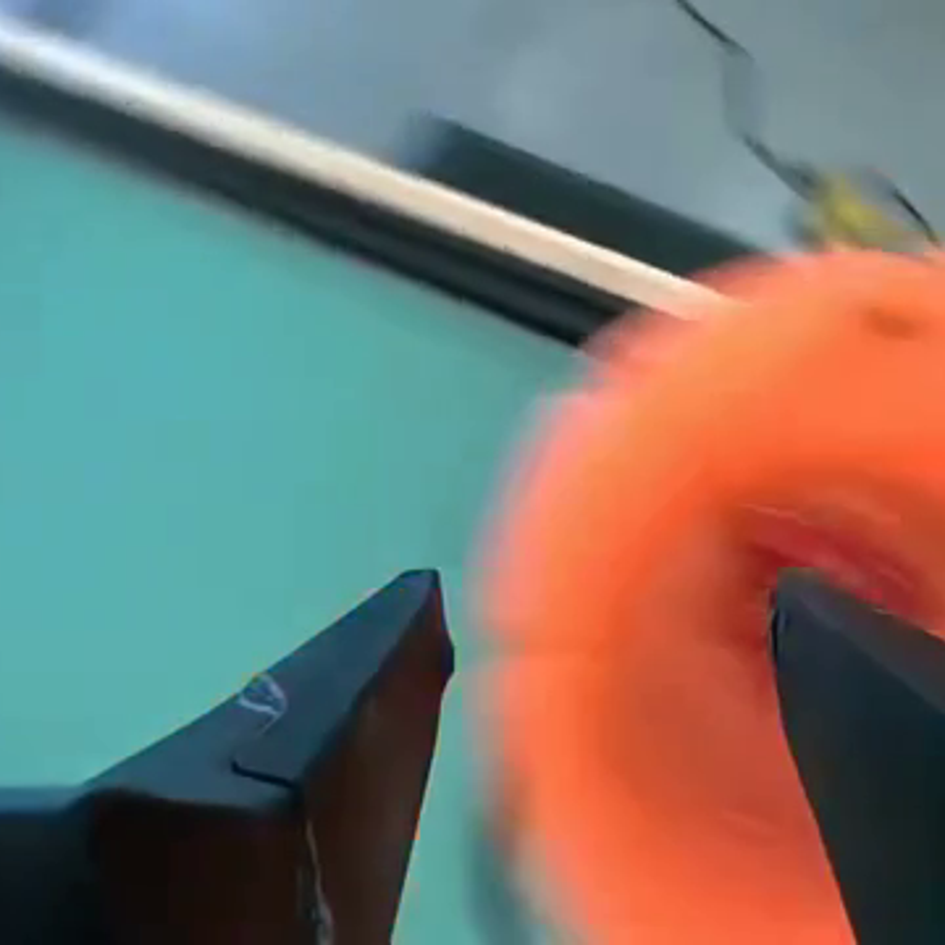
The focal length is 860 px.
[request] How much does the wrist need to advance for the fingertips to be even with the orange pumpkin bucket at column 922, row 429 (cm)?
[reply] 14.3 cm
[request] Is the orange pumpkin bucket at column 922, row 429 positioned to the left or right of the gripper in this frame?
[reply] right
